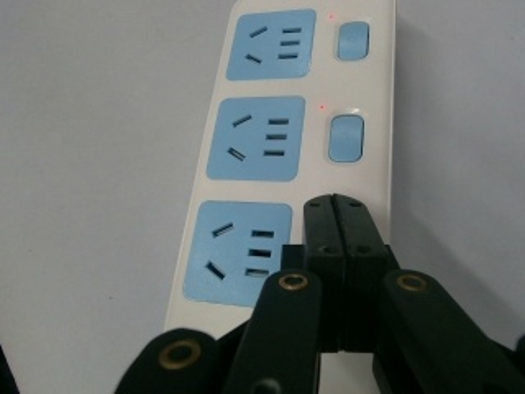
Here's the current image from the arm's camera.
depth to the small blue switch at column 346, row 123 - 123 millimetres
the small blue switch at column 346, row 123 span across - 11 millimetres
